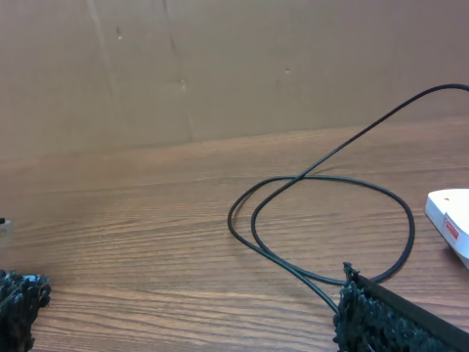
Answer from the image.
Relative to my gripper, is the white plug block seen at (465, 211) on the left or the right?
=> right
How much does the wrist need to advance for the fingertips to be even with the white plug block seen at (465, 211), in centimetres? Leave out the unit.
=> 17.2
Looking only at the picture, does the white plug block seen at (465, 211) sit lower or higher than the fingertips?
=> higher
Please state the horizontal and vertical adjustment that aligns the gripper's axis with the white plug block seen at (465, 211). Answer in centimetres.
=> right 24.5, down 7.6
